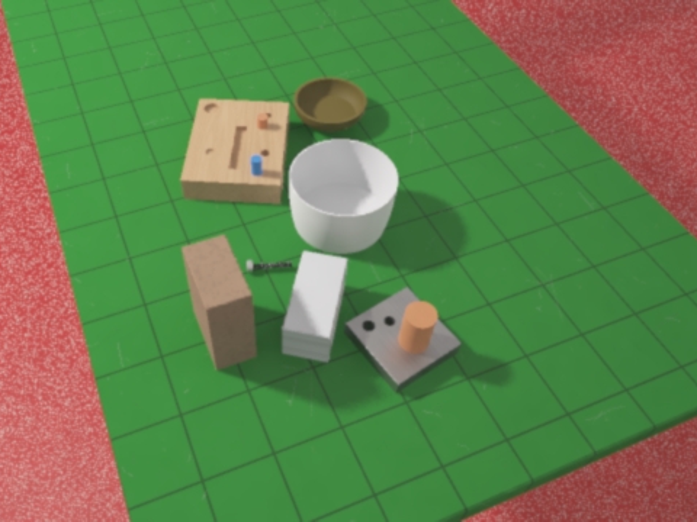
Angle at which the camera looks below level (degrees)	51
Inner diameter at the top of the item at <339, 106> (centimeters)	7
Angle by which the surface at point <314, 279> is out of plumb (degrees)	90
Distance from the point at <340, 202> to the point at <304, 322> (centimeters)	18
